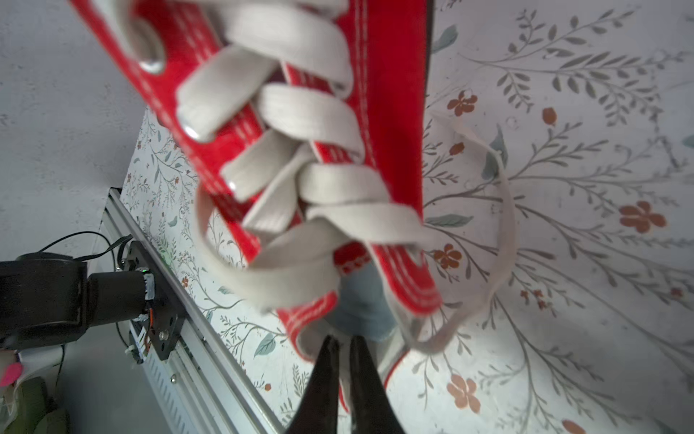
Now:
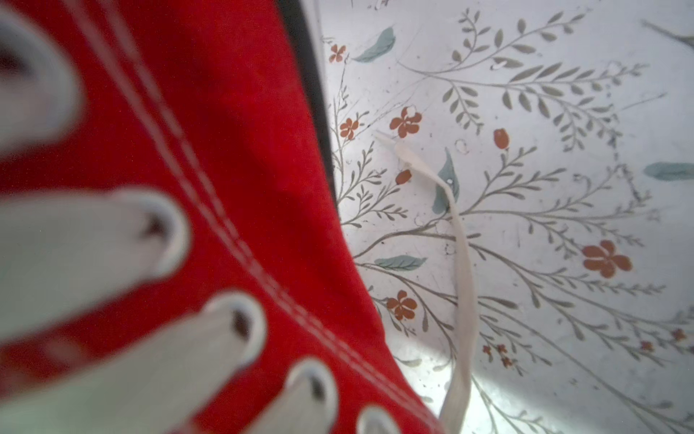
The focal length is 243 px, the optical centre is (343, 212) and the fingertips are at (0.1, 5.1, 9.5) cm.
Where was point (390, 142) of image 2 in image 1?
[447, 119]
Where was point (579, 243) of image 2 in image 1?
[617, 203]
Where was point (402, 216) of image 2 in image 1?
[453, 181]
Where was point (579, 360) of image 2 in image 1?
[611, 304]
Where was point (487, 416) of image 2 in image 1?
[521, 351]
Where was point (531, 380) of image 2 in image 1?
[565, 320]
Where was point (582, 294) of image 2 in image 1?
[617, 247]
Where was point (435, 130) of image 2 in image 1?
[488, 109]
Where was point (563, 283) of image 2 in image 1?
[600, 237]
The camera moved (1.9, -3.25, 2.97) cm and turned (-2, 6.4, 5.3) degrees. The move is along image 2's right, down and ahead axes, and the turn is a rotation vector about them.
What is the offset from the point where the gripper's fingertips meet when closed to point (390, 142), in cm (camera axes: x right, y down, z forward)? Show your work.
Match in image 1: (447, 119)
Lens distortion: small, but non-square pixels can throw off triangulation
Depth ≈ 14.2 cm
Right of the camera ≈ 2.7 cm
Down from the camera ≈ -3.8 cm
Offset = (right, down, depth) − fingertips = (2.7, -3.8, 14.2) − (0.1, 5.1, 9.5) = (2.6, -8.9, 4.7) cm
If I closed now, would that point be between the fingertips? no
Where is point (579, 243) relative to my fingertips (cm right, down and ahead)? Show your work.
Match in image 1: (617, 203)
Lens distortion: small
Corrected for the turn = (617, 203) rotated by (2, -6.4, -5.3) degrees = (561, 174)
Shift in y = 174 − 243 = -69 px
Pixels from centre = 174 − 212 = -38 px
Depth = (focal length × move down − pixels from centre × move ahead) / shift = (243 × (-3.25) − (-38) × 2.97) / (-69) = (-789.75 − (-112.86)) / (-69) = -676.89 / (-69) = 9.8 cm
Right of the camera = (x − centre x) × depth / focal length = (579 − 343) × 9.8 / 243 = 9.5 cm
Down from the camera = (y − centre y) × depth / focal length = (243 − 212) × 9.8 / 243 = 1.3 cm
Offset = (right, down, depth) − fingertips = (9.5, 1.3, 9.8) − (0.1, 5.1, 9.5) = (9.4, -3.8, 0.3) cm
If I closed now, would that point be between the fingertips? no
